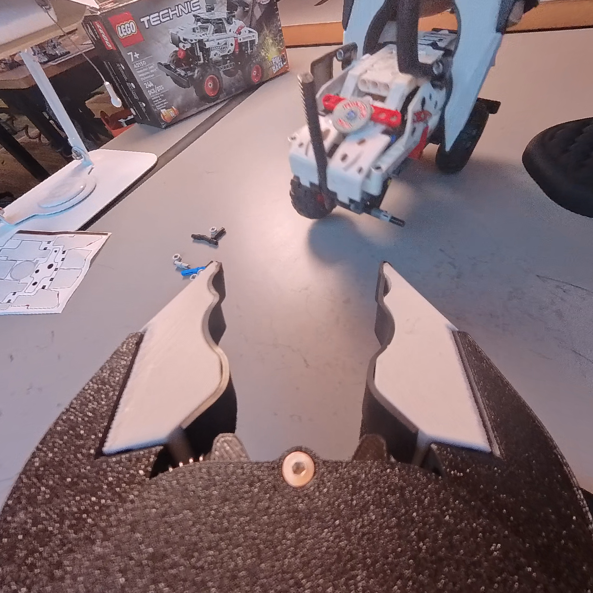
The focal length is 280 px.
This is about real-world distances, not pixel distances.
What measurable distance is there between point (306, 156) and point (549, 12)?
0.554 meters

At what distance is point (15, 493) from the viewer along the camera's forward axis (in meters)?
0.067

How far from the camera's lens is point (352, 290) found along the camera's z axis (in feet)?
0.700

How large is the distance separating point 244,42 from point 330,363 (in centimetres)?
54.6

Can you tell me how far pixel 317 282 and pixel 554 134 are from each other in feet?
0.843

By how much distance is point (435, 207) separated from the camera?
24.7 cm

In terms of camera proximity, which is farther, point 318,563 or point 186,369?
point 186,369

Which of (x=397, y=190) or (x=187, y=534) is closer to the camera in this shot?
(x=187, y=534)

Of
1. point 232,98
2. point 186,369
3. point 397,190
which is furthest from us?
point 232,98

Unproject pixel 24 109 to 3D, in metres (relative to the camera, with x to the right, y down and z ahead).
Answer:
(-1.364, -0.943, 1.442)

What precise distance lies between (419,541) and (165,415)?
0.056 metres

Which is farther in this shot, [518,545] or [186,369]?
[186,369]

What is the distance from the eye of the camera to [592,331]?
161mm

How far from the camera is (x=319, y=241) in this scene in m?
0.252

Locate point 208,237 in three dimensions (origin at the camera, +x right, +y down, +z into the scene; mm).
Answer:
(-86, -58, 277)

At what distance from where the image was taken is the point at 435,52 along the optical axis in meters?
0.182

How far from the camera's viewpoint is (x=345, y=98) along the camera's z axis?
0.177m

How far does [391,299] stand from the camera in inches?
4.10

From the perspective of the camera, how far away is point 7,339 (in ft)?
0.838

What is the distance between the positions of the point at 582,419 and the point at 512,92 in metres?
0.388

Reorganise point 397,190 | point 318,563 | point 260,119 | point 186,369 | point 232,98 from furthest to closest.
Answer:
point 232,98 → point 260,119 → point 397,190 → point 186,369 → point 318,563

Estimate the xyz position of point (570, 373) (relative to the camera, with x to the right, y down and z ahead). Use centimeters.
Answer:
(15.5, 4.4, 15.2)

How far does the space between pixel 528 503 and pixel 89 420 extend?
0.092 m
